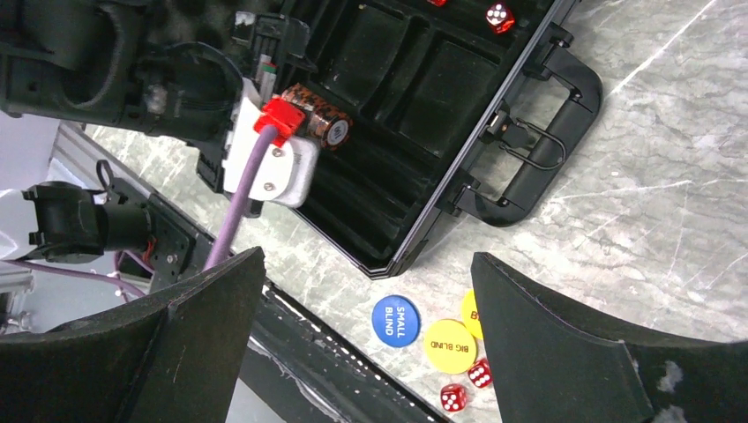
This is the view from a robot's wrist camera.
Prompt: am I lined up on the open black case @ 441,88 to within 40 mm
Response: no

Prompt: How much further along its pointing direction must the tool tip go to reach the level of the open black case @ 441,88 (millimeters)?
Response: roughly 224 mm

